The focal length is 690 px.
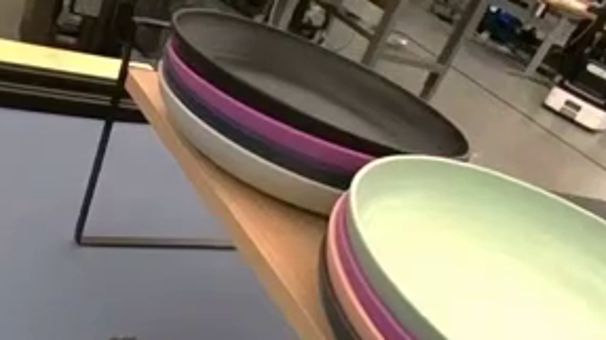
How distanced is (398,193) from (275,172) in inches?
2.39

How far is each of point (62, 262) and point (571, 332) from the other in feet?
1.098

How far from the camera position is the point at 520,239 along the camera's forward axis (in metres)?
0.364

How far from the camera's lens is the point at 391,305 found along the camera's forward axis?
238 millimetres

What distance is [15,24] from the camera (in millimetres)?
3013

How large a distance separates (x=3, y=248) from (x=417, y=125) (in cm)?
29.9

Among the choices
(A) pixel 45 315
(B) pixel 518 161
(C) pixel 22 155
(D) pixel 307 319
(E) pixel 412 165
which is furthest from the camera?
(B) pixel 518 161

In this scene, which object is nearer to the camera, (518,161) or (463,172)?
(463,172)

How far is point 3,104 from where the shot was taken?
0.643m

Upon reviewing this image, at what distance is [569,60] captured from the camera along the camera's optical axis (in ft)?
17.010

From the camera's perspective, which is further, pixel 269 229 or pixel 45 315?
pixel 45 315

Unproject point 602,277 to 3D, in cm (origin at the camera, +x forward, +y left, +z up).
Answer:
(34.9, -14.0, -5.3)

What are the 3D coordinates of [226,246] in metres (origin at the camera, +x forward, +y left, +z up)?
(0.600, 0.068, -0.067)

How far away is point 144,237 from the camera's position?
0.554 metres

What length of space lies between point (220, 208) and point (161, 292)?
6.87 inches

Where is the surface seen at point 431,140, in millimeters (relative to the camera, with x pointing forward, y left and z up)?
(445, -77, 17)

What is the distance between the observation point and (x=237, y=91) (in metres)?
0.348

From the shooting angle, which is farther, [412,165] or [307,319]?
[412,165]

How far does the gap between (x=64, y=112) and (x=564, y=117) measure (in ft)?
15.704

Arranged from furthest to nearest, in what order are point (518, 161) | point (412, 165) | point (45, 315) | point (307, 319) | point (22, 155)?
point (518, 161) → point (22, 155) → point (45, 315) → point (412, 165) → point (307, 319)

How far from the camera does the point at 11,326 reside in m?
0.405

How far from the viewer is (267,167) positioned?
35.1cm

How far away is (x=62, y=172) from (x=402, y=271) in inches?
14.79
